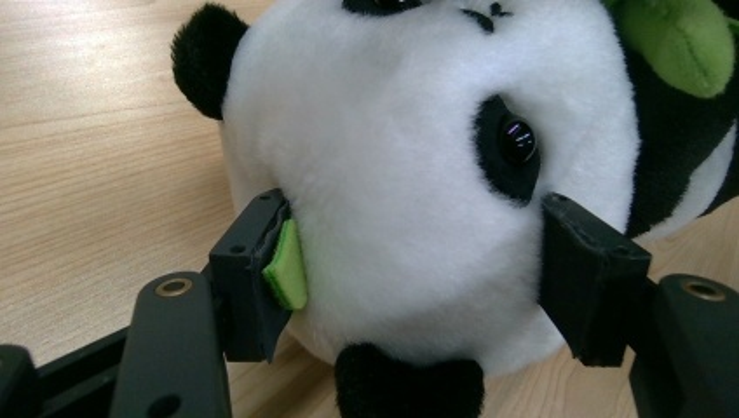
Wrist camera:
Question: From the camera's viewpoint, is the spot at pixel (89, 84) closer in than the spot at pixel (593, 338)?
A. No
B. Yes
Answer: A

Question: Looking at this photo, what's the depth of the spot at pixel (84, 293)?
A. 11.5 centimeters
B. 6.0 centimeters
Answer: A

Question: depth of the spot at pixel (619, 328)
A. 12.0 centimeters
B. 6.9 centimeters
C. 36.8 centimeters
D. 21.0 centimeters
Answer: B

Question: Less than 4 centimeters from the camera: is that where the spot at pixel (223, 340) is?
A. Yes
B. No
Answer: B

